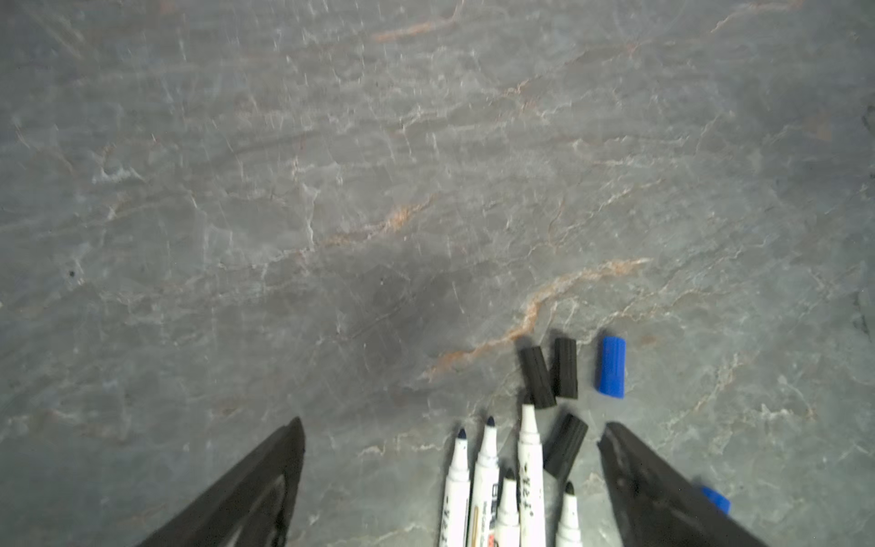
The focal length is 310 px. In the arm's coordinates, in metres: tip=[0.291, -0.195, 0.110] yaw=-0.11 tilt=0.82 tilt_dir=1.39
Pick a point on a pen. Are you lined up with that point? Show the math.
Pen: at (484, 494)
Where the gripper would land if it went straight down: (427, 418)
Offset right in the image ≈ 0.031 m
Offset up in the image ≈ -0.035 m
Image right, in the arm's axes = (cos(yaw), sin(yaw)) = (cos(-0.11), sin(-0.11)) = (0.994, -0.110)
Image up, in the arm's axes = (-sin(yaw), cos(yaw)) = (0.110, 0.994)
Move = offset right × image right + offset up × image up = 0.031 × (0.994, -0.110) + (-0.035) × (0.110, 0.994) = (0.027, -0.038) m
Target = tip + move = (0.291, -0.195) + (0.027, -0.038) = (0.318, -0.233) m
Distance to move = √(0.027² + (-0.038)²) = 0.047 m
Lined up (within 0.02 m)? 0.047 ≥ 0.02, so no
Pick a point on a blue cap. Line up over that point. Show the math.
Blue cap: at (612, 379)
Where the gripper would land if it went straight down: (427, 418)
Offset right in the image ≈ 0.112 m
Offset up in the image ≈ 0.020 m
Image right, in the arm's axes = (cos(yaw), sin(yaw)) = (cos(-0.11), sin(-0.11)) = (0.994, -0.110)
Image up, in the arm's axes = (-sin(yaw), cos(yaw)) = (0.110, 0.994)
Move = offset right × image right + offset up × image up = 0.112 × (0.994, -0.110) + 0.020 × (0.110, 0.994) = (0.114, 0.008) m
Target = tip + move = (0.291, -0.195) + (0.114, 0.008) = (0.405, -0.187) m
Distance to move = √(0.114² + 0.008²) = 0.114 m
Lined up already (within 0.02 m)? 0.114 ≥ 0.02, so no
